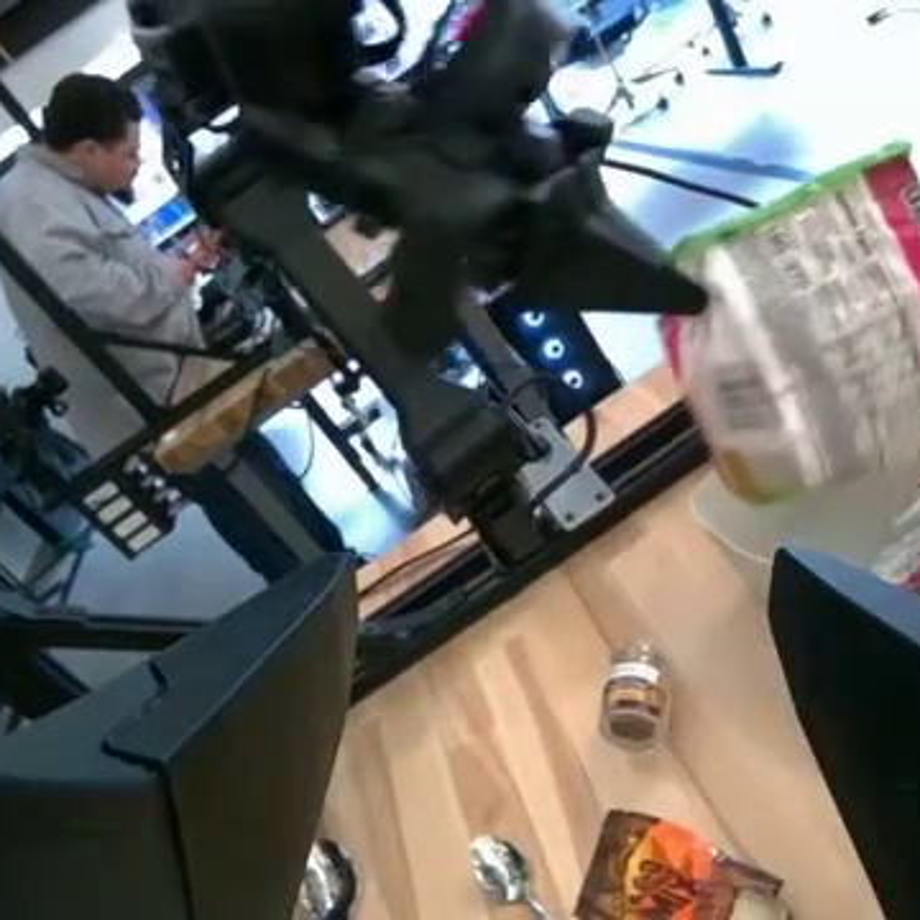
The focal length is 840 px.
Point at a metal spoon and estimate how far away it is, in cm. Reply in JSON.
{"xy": [499, 865], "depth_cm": 48.3}
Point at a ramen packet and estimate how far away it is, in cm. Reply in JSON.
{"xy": [819, 356], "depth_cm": 32.6}
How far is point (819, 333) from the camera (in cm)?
32.4
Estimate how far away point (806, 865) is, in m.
0.41
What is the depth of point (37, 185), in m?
1.71
